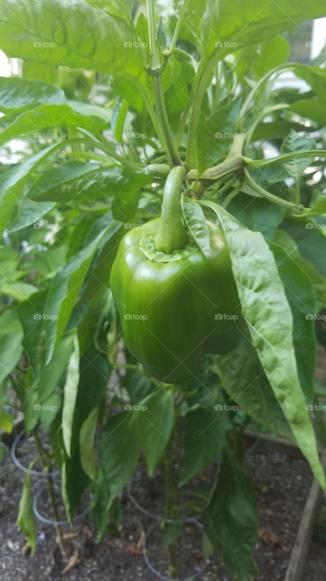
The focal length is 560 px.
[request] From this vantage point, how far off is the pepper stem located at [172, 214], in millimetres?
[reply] It's about 302 millimetres away.
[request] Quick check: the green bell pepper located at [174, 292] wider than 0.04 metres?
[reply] yes
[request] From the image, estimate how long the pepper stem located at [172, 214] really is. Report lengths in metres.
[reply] 0.048 metres or so.
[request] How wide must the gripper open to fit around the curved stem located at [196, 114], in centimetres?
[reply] It's about 0.5 centimetres across.
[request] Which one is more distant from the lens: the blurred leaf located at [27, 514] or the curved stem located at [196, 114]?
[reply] The blurred leaf is deeper.
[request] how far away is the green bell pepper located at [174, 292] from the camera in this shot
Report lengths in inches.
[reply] I'd say 12.0 inches.
